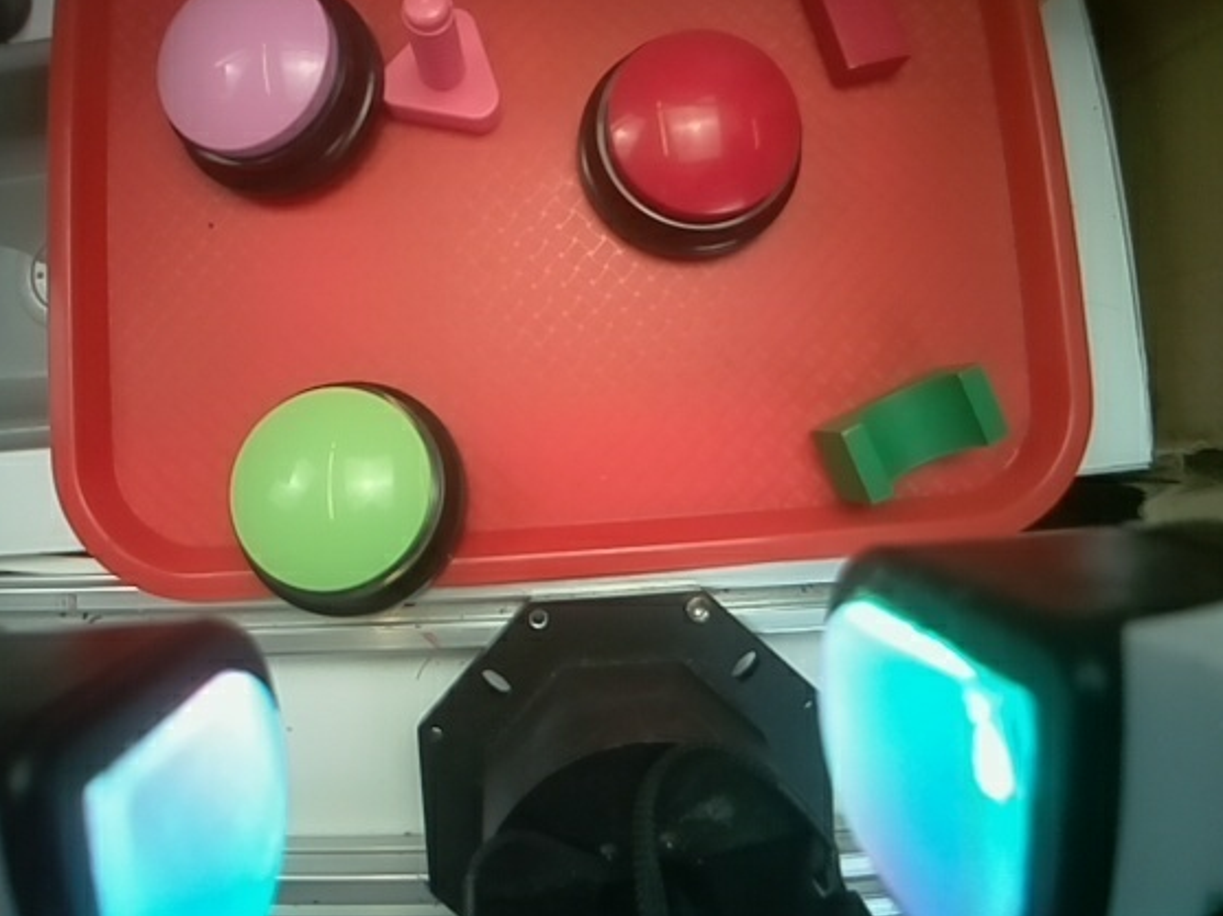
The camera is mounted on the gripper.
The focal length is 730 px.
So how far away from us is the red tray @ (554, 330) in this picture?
It's roughly 29.3 cm from the lens.
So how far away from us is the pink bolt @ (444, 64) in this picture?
It's roughly 27.3 cm from the lens.
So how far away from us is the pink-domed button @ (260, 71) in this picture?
It's roughly 25.5 cm from the lens.
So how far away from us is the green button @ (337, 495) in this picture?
It's roughly 22.8 cm from the lens.
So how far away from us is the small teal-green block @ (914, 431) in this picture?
It's roughly 27.0 cm from the lens.
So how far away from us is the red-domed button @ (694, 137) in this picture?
It's roughly 25.5 cm from the lens.
